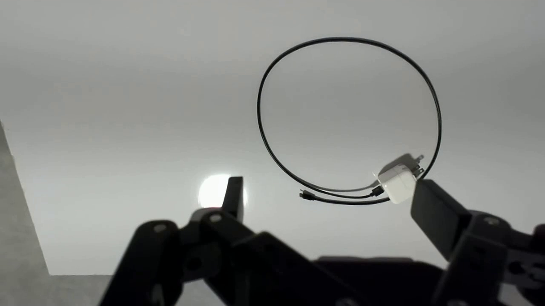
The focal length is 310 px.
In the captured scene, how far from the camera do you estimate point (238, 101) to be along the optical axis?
439 mm

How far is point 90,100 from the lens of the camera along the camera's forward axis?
438mm

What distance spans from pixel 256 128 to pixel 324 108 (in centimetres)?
10.1

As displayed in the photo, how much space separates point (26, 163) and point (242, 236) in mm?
519

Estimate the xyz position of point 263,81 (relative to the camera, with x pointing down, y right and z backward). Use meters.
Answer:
(-0.100, -0.013, -0.427)

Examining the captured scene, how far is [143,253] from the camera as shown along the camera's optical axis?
0.310 ft

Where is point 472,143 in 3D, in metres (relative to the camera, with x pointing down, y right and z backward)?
(-0.017, 0.298, -0.468)

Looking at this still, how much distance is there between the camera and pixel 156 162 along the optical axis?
0.474 m

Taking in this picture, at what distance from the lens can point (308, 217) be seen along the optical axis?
51.1 centimetres

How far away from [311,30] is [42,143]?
419 mm

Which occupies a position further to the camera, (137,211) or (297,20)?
(137,211)

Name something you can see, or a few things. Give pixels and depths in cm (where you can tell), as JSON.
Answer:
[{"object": "white plug adapter", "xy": [398, 184], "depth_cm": 45.6}, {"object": "small loose connector", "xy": [307, 194], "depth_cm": 49.3}, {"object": "thin black cable", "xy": [258, 106]}]

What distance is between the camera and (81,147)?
464 mm

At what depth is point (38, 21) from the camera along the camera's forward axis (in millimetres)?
399

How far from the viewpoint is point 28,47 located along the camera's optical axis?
41.1 centimetres

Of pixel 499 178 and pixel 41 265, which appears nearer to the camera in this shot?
pixel 499 178

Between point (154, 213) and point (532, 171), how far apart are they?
0.599m

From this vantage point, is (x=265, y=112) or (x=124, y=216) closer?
(x=265, y=112)
